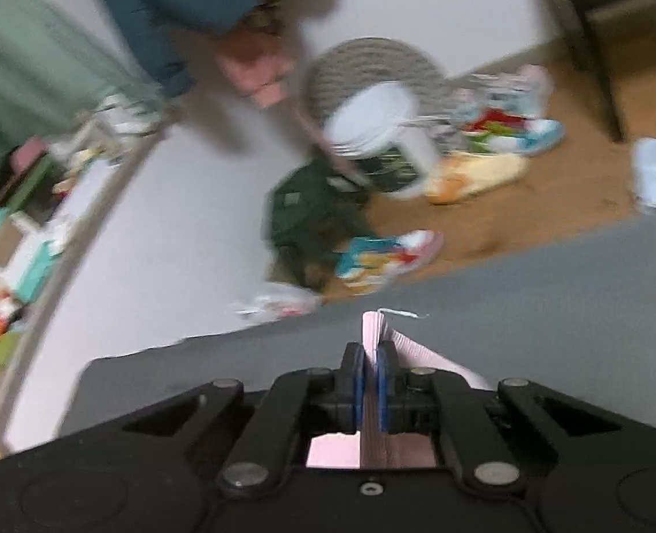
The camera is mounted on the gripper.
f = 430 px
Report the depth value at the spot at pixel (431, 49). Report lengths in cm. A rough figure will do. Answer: 119 cm
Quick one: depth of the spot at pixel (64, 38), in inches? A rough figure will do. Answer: 34 in
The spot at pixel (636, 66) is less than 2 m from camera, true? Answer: yep
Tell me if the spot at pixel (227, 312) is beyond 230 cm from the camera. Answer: nope
